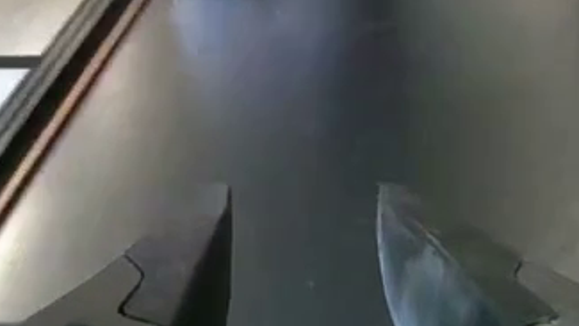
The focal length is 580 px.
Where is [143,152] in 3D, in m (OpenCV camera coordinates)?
(-0.086, -0.007, 0.338)

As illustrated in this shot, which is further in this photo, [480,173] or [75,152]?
[75,152]

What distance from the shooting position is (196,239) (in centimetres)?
8.0

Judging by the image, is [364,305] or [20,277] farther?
[20,277]

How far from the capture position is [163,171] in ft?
1.063

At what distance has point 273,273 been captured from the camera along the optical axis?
0.267 metres

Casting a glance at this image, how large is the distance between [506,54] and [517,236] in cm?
10.8

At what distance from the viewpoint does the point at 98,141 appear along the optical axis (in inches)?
13.94

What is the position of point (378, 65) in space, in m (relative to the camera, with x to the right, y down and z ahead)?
(0.050, -0.056, 0.329)

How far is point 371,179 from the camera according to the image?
0.283 meters

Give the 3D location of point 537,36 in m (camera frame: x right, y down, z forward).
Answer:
(0.131, -0.068, 0.309)

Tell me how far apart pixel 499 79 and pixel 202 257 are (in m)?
0.259

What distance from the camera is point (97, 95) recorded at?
0.384m

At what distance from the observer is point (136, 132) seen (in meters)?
0.349

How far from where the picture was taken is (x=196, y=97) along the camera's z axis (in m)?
0.356

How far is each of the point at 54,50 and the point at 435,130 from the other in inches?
10.74

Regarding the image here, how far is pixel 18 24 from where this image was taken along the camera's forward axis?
2.323m

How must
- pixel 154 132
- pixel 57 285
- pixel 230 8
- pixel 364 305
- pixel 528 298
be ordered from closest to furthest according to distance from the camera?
pixel 528 298 → pixel 364 305 → pixel 57 285 → pixel 154 132 → pixel 230 8

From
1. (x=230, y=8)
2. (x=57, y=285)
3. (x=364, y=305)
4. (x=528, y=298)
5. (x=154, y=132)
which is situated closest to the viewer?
(x=528, y=298)

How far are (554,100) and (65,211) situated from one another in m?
0.265

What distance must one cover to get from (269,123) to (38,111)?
162mm

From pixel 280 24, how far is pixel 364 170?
0.139 metres

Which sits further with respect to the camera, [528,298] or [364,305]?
[364,305]
